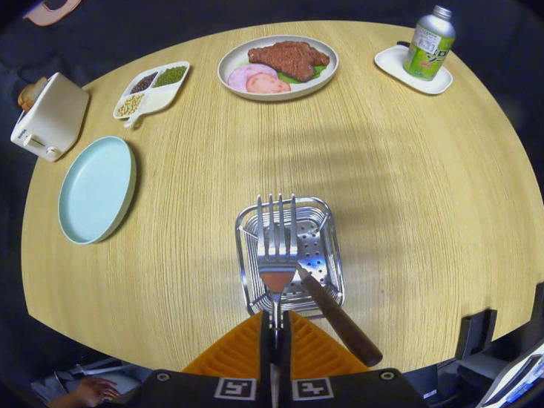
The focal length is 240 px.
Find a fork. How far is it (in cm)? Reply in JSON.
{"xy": [276, 259], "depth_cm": 15.8}
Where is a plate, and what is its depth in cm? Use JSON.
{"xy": [98, 185], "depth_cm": 33.8}
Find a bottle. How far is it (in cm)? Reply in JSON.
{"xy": [421, 58], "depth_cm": 25.7}
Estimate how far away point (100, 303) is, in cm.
29.5
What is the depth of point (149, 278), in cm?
29.2
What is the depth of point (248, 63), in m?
0.350
